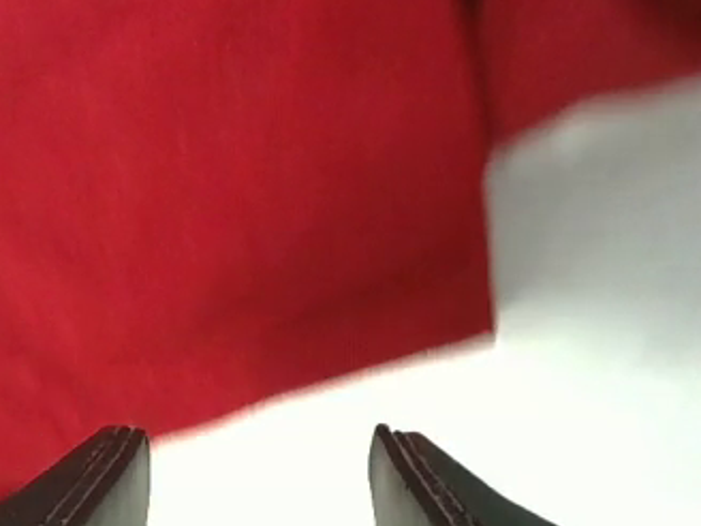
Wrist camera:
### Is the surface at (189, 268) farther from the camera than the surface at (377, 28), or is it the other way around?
The surface at (189, 268), by depth.

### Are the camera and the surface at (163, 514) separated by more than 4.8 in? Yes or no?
Yes.

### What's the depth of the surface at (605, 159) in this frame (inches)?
The depth is 6.7 in.

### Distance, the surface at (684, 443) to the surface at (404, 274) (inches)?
That's roughly 2.8 in.

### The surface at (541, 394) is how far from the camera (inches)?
Approximately 7.3 in.

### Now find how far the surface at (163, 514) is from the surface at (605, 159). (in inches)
About 5.5 in.

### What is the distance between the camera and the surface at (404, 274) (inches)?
It's roughly 6.8 in from the lens.

